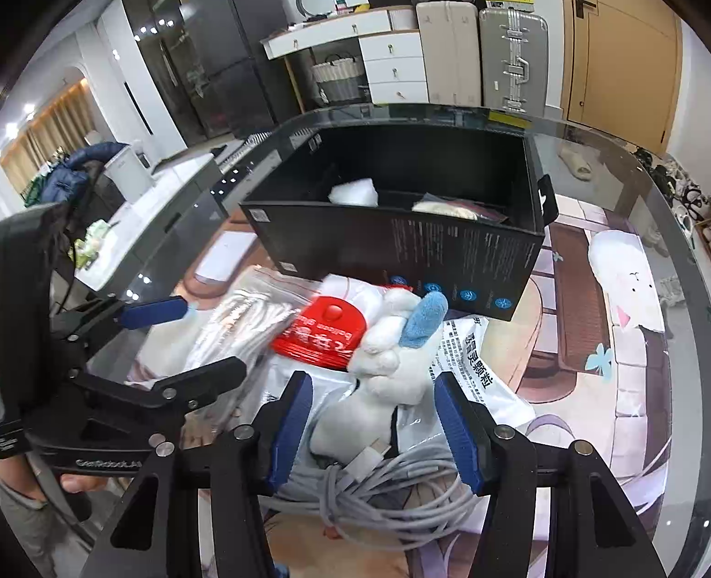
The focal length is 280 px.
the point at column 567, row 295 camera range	15.8 cm
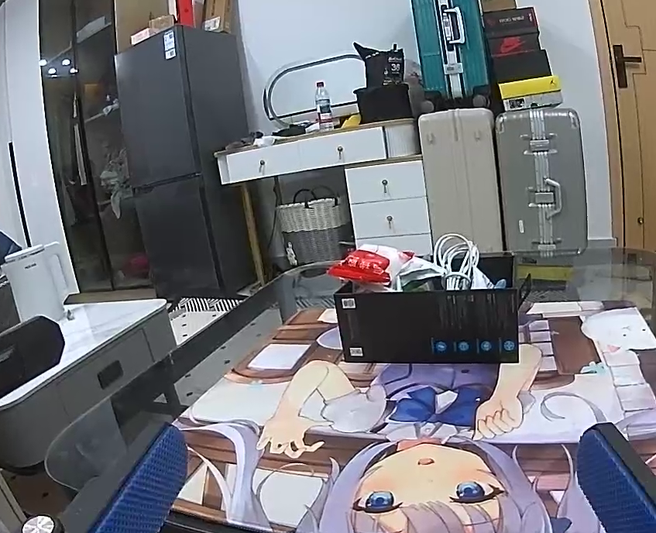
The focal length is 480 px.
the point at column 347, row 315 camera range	46.9 cm
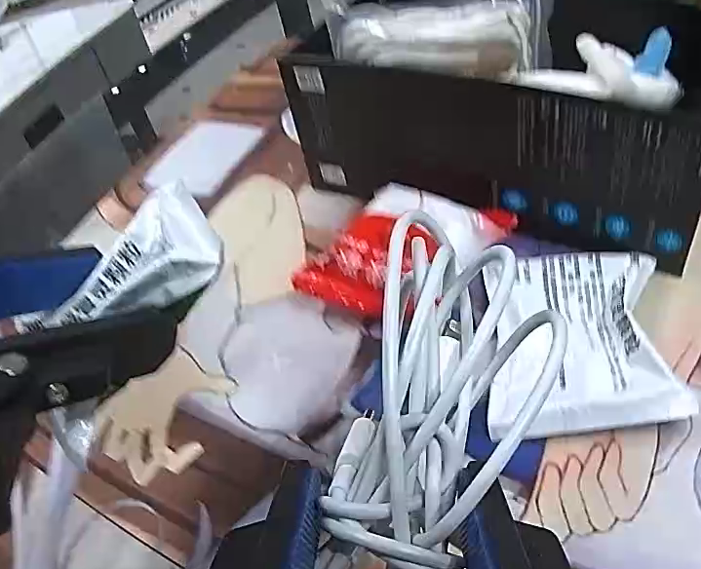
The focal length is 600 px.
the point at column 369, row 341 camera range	22.6 cm
